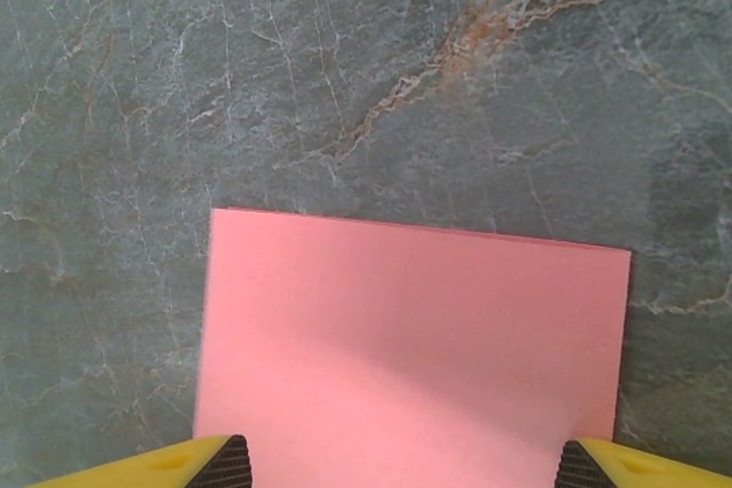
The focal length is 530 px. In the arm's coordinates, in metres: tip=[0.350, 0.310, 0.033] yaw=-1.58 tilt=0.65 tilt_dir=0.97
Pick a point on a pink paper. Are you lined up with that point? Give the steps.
Pink paper: at (405, 374)
Going straight down, the gripper lands at: (443, 431)
Gap right in the image ≈ -0.009 m
Gap up in the image ≈ 0.011 m
Image right, in the arm's axes = (cos(yaw), sin(yaw)) = (cos(-1.58), sin(-1.58)) = (-0.009, -1.000)
Image up, in the arm's axes = (-sin(yaw), cos(yaw)) = (1.000, -0.009)
Move = gap right × image right + gap up × image up = -0.009 × (-0.009, -1.000) + 0.011 × (1.000, -0.009) = (0.011, 0.009) m
Target = tip + move = (0.350, 0.310) + (0.011, 0.009) = (0.361, 0.319) m
Length of the move = √(0.011² + 0.009²) = 0.014 m
Lined up (within 0.02 m)? 0.014 < 0.02, so yes
